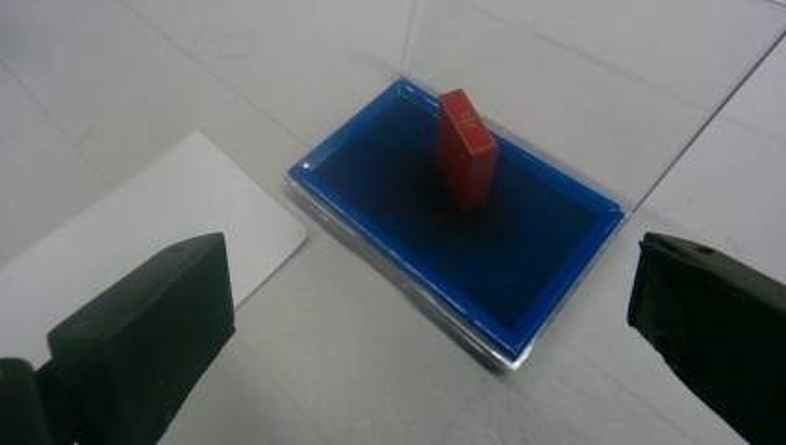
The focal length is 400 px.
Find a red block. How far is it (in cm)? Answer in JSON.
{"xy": [468, 149], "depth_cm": 14.3}
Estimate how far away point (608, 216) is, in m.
0.172
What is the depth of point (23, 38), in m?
0.296
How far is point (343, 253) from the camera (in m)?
0.191
